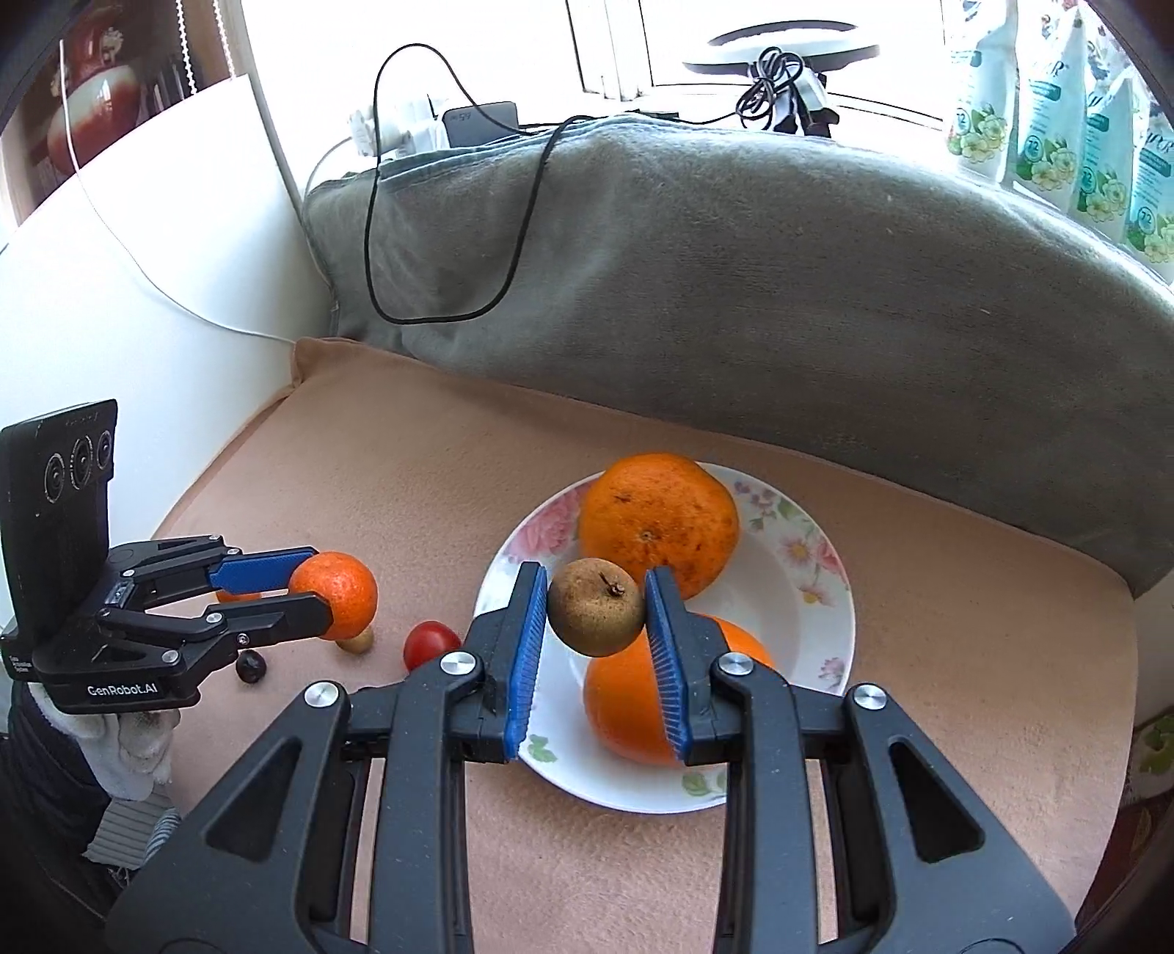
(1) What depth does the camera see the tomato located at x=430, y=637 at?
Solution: It's roughly 8.2 inches from the lens.
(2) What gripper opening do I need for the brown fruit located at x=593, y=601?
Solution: About 1.1 inches.
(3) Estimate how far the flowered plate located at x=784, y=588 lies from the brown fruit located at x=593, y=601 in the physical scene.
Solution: My estimate is 5.3 inches.
